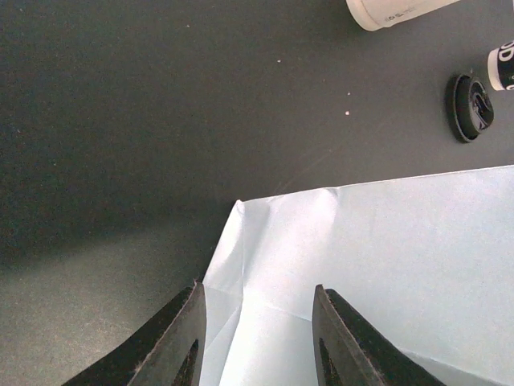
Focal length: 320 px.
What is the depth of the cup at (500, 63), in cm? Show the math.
Physical size ≈ 6.1 cm
Edges: (500, 47), (500, 90)
Size in the image = 90 − 47 = 43 px
Depth = focal length × physical size ÷ size in the image = 320 × 6.1 ÷ 43 = 45.4 cm
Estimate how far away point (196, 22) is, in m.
0.186
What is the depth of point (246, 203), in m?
0.202
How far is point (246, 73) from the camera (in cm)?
20.7
